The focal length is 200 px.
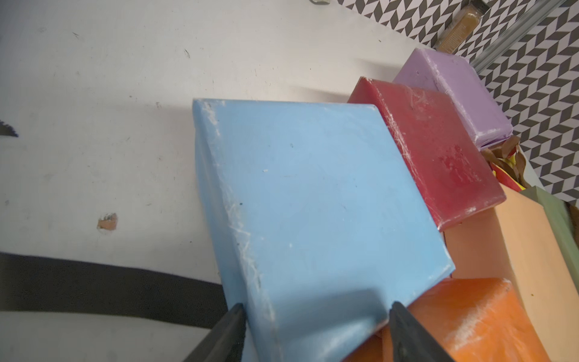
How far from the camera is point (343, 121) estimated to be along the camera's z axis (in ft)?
0.488

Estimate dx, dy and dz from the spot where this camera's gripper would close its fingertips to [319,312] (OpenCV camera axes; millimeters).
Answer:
(8, 1, -6)

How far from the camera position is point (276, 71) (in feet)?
0.828

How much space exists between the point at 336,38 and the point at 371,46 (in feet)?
0.317

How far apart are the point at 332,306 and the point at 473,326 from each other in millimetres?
102

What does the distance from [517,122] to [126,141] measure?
2.954 ft

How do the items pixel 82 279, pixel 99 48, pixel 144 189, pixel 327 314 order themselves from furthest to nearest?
pixel 99 48, pixel 144 189, pixel 82 279, pixel 327 314

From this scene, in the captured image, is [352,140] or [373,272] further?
[352,140]

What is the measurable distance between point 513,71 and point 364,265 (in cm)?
84.8

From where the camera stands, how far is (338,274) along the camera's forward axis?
0.100 meters

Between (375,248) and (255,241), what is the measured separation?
2.70 inches

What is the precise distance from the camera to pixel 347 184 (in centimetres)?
12.6

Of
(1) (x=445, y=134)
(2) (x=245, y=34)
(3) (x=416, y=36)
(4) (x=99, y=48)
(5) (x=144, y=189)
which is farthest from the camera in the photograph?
(3) (x=416, y=36)

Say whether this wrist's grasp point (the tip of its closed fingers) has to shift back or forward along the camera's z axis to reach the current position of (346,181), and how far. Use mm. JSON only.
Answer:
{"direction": "forward", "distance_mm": 32}

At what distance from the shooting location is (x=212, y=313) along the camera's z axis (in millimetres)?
135

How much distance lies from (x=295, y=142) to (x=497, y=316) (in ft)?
0.563

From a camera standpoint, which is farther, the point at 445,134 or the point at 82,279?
the point at 445,134

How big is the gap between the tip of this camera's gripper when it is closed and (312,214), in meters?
0.040

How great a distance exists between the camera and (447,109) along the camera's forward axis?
0.234m

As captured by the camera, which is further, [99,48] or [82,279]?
[99,48]

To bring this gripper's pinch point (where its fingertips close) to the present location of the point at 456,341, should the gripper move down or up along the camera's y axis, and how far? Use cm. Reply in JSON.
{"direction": "down", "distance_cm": 3.1}

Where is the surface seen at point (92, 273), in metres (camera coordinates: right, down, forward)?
(-0.121, 0.046, 0.117)

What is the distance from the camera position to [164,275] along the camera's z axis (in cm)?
13.0

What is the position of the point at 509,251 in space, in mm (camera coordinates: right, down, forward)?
(214, 60, 207)

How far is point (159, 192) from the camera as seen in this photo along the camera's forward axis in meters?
0.147

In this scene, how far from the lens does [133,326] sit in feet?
0.383

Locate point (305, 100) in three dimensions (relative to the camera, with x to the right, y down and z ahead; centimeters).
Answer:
(0.7, -10.4, 25.6)
